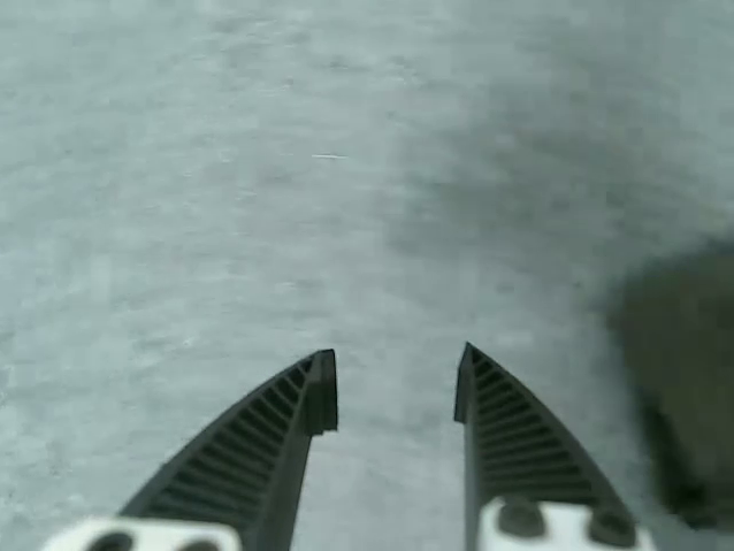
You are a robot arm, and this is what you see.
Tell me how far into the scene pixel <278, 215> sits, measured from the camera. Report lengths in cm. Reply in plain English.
Estimated at 22.9 cm.

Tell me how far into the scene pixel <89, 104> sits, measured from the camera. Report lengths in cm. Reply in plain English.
Estimated at 24.1 cm.

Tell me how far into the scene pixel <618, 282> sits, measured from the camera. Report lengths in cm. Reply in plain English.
Estimated at 21.2 cm.

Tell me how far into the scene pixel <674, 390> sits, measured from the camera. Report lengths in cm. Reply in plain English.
Estimated at 20.9 cm.

